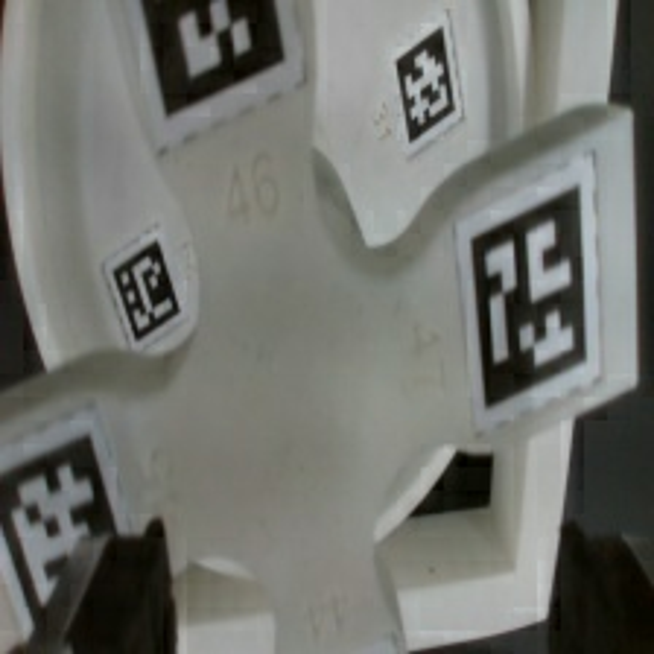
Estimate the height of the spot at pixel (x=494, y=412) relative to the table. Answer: 11.7 cm
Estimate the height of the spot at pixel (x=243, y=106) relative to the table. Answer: 11.3 cm
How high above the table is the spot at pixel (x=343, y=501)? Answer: 11.7 cm
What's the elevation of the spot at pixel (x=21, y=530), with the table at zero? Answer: 11.5 cm
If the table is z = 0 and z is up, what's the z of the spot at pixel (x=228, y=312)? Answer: 11.4 cm
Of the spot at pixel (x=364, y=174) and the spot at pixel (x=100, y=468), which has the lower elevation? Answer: the spot at pixel (x=364, y=174)
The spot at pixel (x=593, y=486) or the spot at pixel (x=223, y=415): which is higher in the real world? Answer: the spot at pixel (x=223, y=415)
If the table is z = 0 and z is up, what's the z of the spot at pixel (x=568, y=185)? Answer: 11.5 cm
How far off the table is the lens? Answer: 19.1 cm
